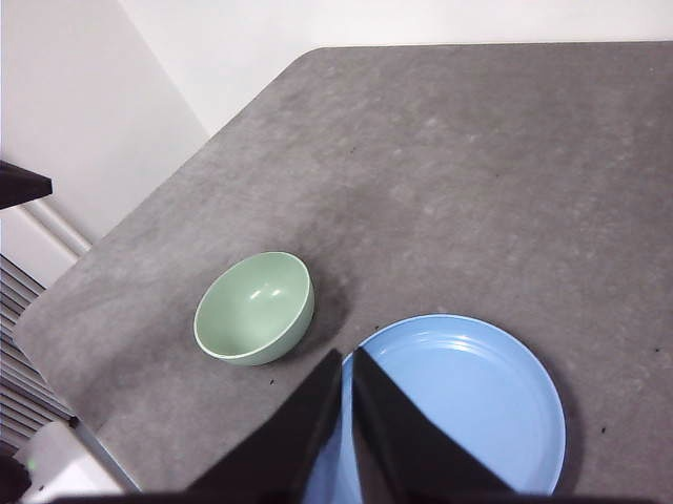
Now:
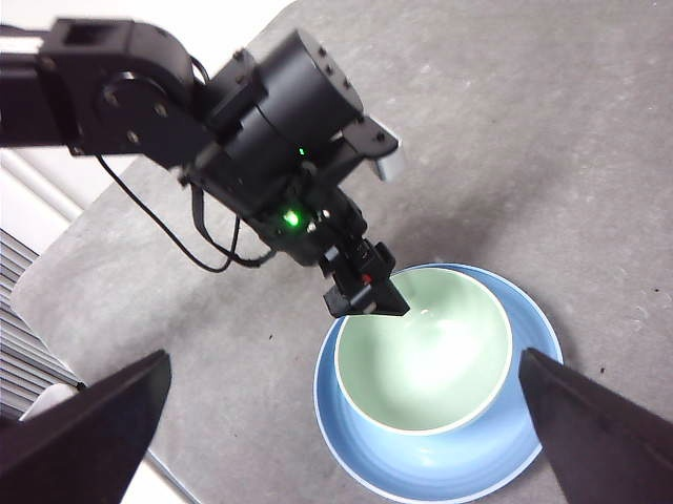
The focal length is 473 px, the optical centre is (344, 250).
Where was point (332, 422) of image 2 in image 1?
hidden
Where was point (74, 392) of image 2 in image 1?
[68, 428]
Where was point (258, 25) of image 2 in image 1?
[271, 73]
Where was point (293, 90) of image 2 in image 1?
moved
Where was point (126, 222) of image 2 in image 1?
[134, 259]
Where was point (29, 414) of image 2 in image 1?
[26, 452]
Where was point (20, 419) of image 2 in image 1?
[14, 456]
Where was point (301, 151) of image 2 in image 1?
moved
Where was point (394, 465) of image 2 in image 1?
out of view
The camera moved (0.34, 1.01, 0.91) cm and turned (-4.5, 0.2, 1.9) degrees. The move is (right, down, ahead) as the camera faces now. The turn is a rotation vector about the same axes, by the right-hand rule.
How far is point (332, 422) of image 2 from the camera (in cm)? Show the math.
Same point in image 1: hidden, so can't triangulate
Depth by eye ≈ 38.8 cm
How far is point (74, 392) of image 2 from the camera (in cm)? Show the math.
Same point in image 1: (68, 428)
Lens distortion: small
Corrected for the turn = (68, 428) rotated by (4.5, -0.2, -1.9) degrees = (78, 396)
Parallax in x = 78 − 74 = 4 px, too small to triangulate
Depth by eye ≈ 54.4 cm
